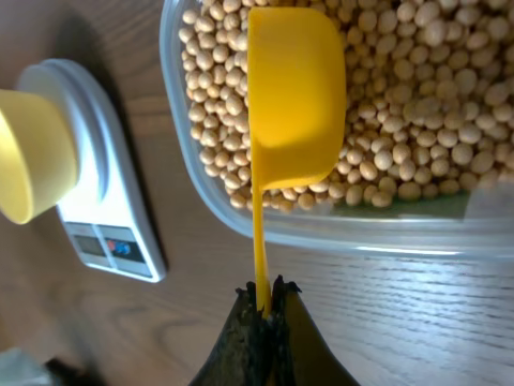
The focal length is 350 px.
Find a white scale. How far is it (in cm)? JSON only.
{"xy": [103, 210], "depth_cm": 33.3}
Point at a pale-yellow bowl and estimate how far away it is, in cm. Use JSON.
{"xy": [15, 127], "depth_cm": 25.6}
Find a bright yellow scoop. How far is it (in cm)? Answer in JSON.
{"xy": [296, 58], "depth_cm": 10.4}
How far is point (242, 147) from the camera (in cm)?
14.6
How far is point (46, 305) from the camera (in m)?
0.63
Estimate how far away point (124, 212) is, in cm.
31.1
